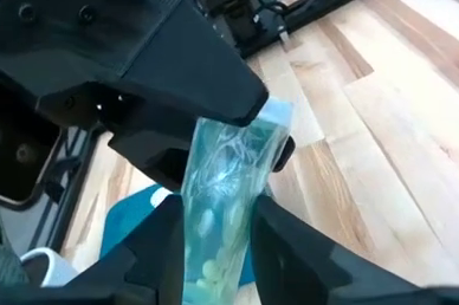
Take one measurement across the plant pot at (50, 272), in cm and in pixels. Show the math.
Real span ≈ 4.3 cm
Opposite edges: (29, 278), (61, 257)
Apparent span = sqrt((61 - 29)^2 + (278 - 257)^2) = 38 px
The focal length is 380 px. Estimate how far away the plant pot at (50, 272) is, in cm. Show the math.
Distance = focal length * real span / apparent span = 380 * 4.3 / 38 = 43.0 cm
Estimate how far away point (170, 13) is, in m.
0.104
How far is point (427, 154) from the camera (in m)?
0.353
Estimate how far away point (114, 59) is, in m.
0.108
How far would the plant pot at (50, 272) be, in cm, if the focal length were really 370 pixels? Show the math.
Distance = focal length * real span / apparent span = 370 * 4.3 / 38 = 41.9 cm
